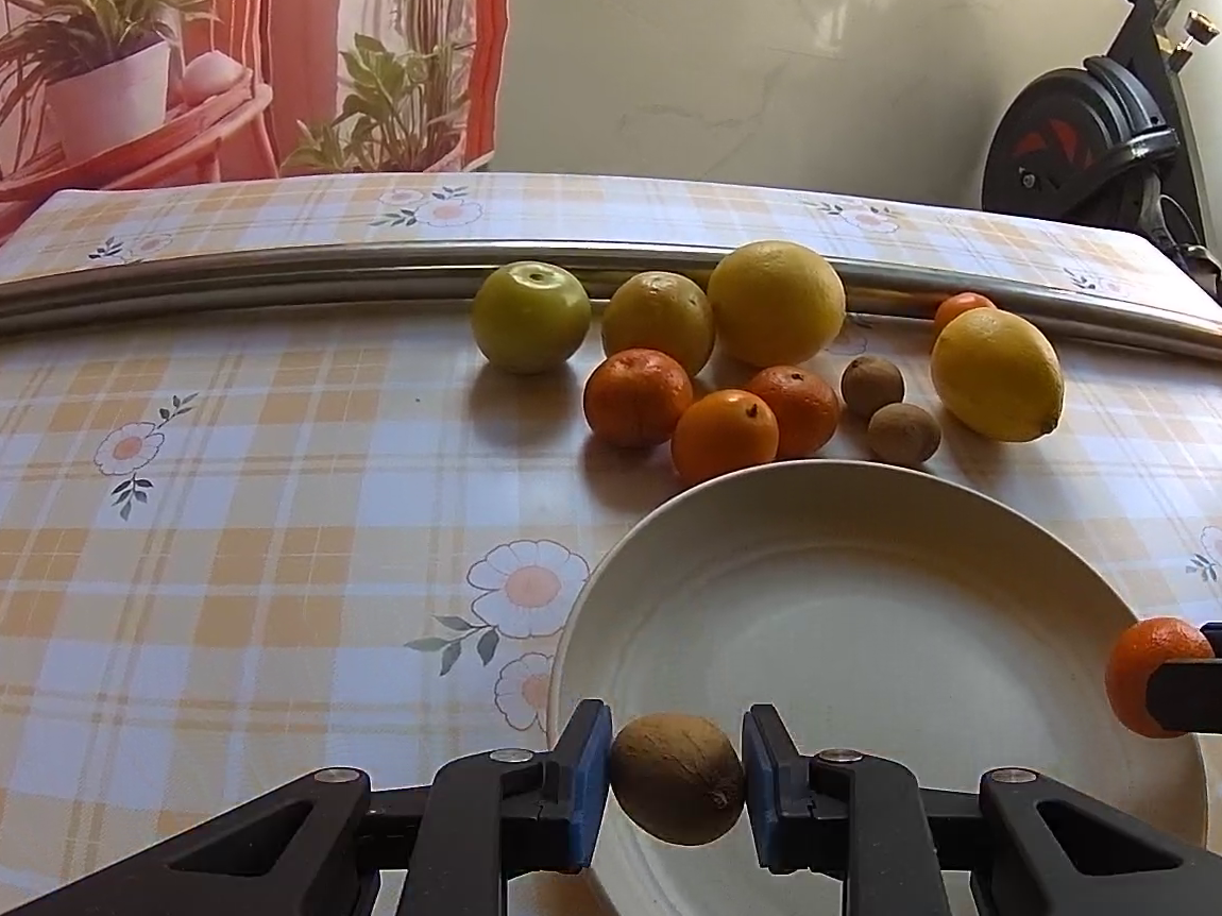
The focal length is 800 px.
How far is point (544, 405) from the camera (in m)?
0.31
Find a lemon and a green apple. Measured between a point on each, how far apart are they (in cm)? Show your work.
Lemon: pixel (997, 373), depth ≈ 30.5 cm
Green apple: pixel (530, 316), depth ≈ 29.3 cm
Difference in the image plane ≈ 19.0 cm
Depth difference = 30.5 - 29.3 = 1.2 cm
Distance = sqrt(difference in the image plane^2 + depth difference^2) = sqrt(19.0^2 + 1.2^2) = 19.0 cm
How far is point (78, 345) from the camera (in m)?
0.29
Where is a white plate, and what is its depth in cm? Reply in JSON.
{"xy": [879, 546], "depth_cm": 26.9}
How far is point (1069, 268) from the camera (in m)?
0.50
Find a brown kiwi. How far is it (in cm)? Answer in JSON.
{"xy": [677, 779], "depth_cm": 13.1}
